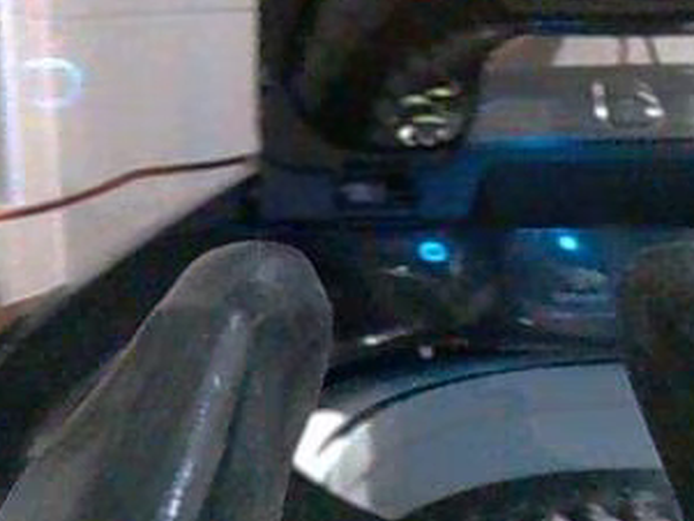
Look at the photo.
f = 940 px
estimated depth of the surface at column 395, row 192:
632 millimetres
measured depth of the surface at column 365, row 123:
618 millimetres
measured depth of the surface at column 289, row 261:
95 millimetres
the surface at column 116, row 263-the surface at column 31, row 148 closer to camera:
the surface at column 116, row 263
